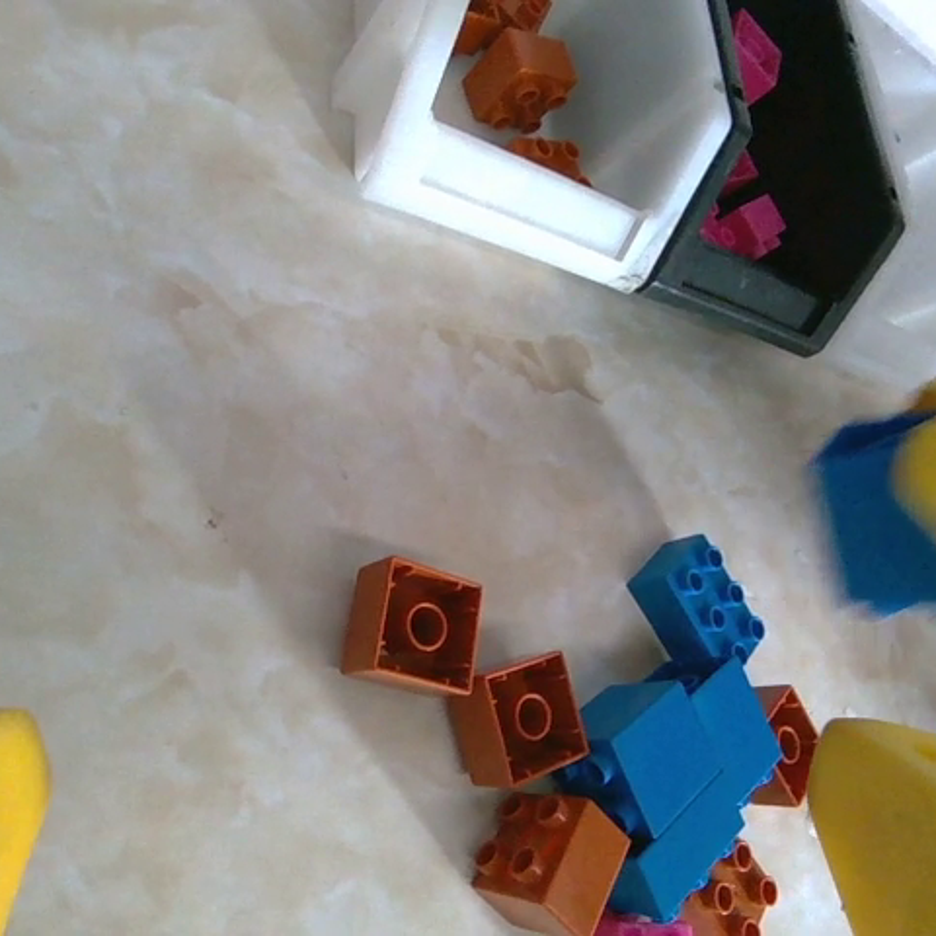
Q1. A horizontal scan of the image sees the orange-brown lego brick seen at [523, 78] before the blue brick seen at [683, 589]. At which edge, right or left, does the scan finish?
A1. right

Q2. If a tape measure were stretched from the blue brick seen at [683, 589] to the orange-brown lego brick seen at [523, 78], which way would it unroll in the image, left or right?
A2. left

